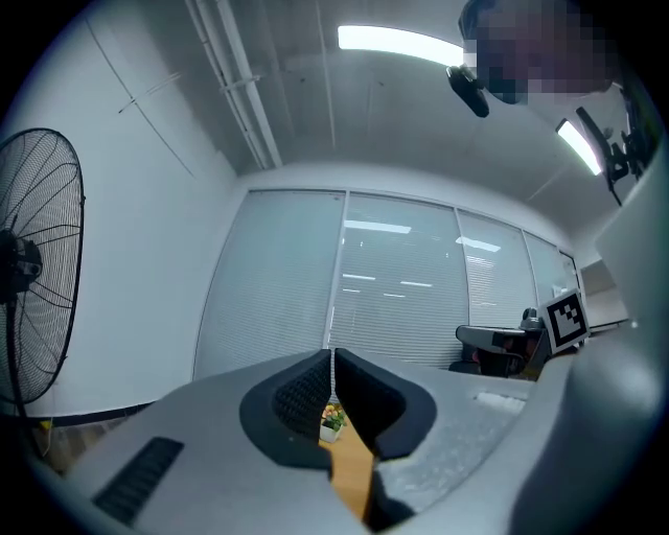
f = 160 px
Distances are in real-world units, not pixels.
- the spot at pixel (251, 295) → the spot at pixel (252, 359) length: 50cm.
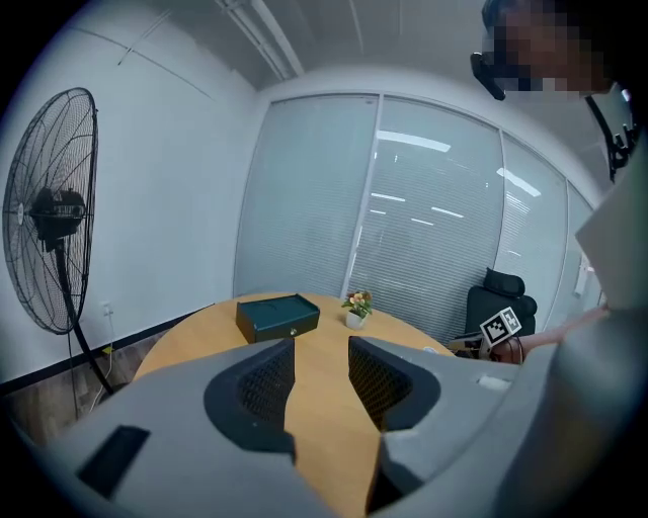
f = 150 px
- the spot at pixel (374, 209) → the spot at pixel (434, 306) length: 83cm.
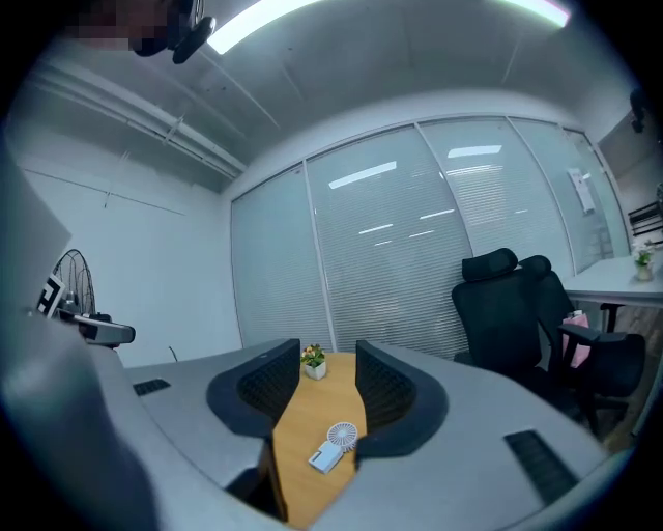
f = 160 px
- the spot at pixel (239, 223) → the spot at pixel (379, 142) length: 169cm.
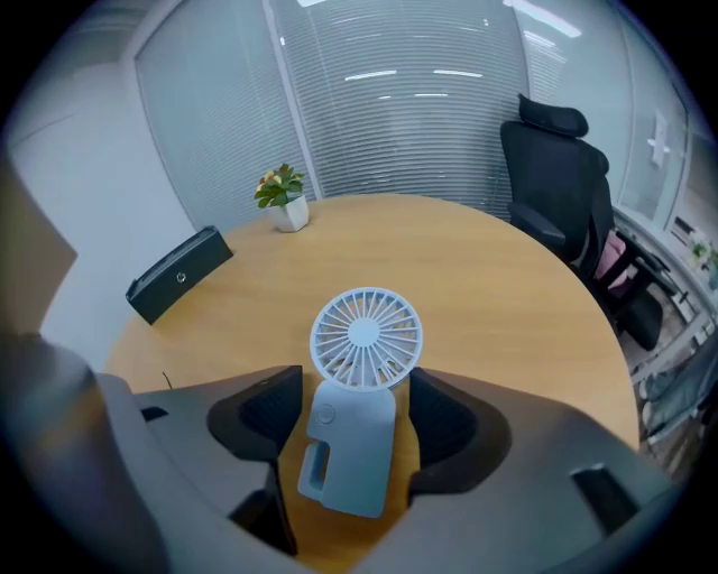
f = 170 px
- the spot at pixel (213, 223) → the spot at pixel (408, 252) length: 138cm.
